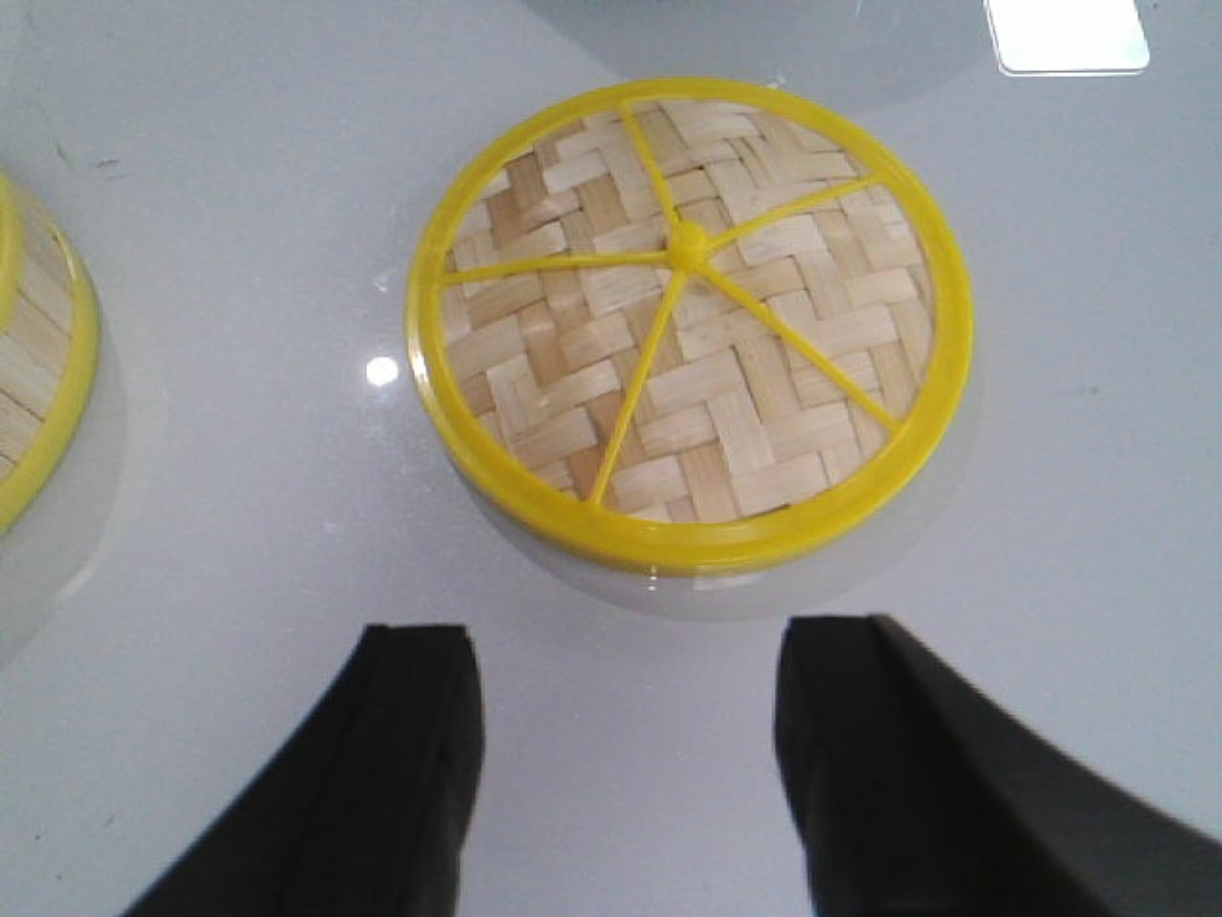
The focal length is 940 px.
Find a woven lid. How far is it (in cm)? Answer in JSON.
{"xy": [690, 325], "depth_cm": 34.2}
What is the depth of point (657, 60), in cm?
45.0
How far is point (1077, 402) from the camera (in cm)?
36.6
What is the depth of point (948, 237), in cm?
37.7
